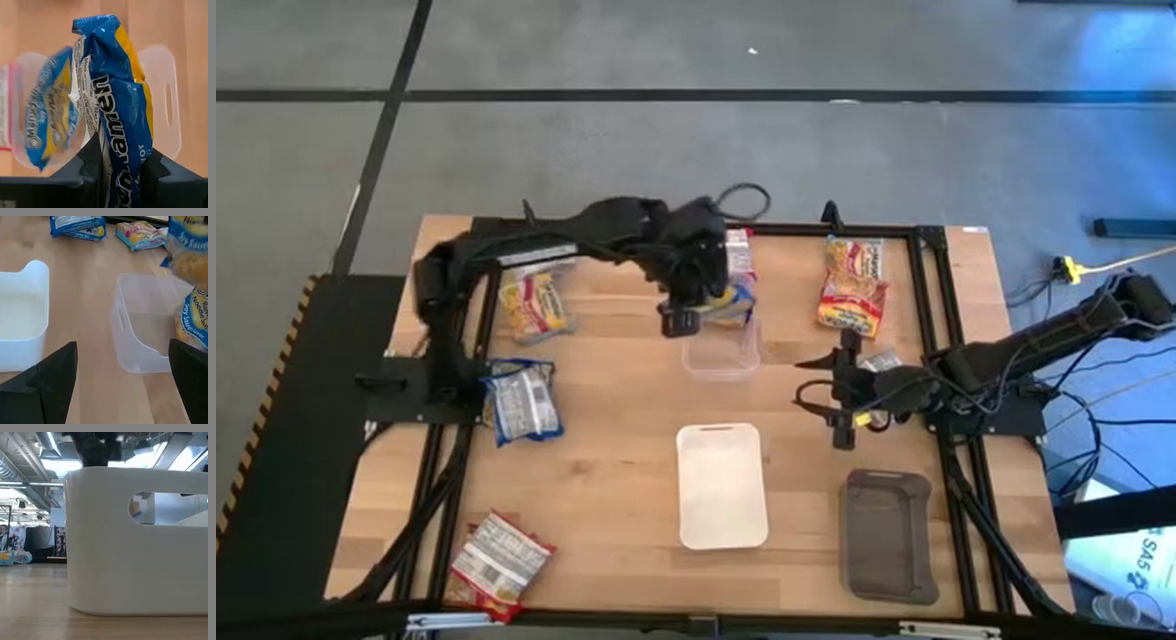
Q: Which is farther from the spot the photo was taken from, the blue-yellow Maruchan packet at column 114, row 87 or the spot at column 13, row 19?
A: The spot at column 13, row 19
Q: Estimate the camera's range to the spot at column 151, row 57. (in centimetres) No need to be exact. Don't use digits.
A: Thirty-one centimetres
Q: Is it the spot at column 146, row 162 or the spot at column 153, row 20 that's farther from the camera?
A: The spot at column 153, row 20
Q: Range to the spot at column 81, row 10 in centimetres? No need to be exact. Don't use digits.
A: Thirty-one centimetres
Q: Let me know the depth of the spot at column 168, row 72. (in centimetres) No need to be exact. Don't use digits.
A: Thirty-one centimetres
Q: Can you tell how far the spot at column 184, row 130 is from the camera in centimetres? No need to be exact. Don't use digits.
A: Thirty centimetres
